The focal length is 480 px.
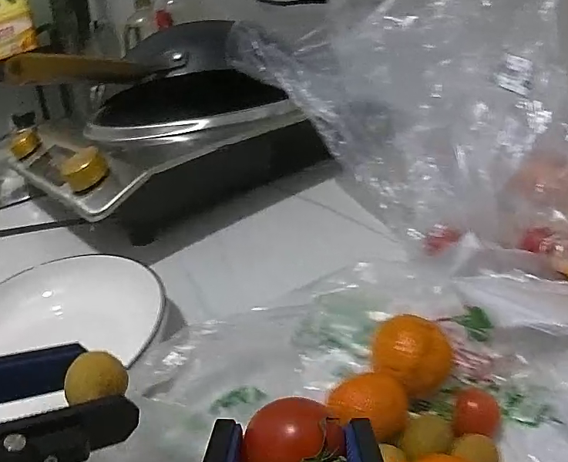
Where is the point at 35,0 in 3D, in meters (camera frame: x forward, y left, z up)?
(1.025, 0.642, 0.634)

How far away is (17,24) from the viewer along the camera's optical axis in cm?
95.1

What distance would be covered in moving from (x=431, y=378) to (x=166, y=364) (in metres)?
0.14

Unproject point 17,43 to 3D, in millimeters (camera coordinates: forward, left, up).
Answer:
(968, 642, 484)

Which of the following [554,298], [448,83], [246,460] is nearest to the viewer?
[246,460]

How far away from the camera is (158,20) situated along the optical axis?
30.58 inches

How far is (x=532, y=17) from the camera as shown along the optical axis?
296 mm

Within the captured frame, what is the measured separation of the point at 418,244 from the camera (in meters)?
0.36

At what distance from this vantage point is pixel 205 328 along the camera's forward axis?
0.26 meters

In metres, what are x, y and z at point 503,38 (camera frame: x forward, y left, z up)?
(0.309, -0.161, 0.150)

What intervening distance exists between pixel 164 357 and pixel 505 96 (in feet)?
0.96

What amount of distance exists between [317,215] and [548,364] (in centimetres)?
26.7

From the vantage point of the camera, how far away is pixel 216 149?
40.0 centimetres

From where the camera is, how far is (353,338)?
27.3 cm

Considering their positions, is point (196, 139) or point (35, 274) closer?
point (35, 274)

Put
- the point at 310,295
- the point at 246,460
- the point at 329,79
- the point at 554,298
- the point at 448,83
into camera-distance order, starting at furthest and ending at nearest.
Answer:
1. the point at 329,79
2. the point at 448,83
3. the point at 310,295
4. the point at 554,298
5. the point at 246,460

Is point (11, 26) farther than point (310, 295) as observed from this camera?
Yes

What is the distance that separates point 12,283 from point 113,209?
0.331 feet

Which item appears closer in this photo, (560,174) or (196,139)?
(560,174)

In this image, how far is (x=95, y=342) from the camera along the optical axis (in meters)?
0.29

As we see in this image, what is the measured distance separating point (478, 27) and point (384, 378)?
26.1 centimetres

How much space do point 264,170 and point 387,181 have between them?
143mm

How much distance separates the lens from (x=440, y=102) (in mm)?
333
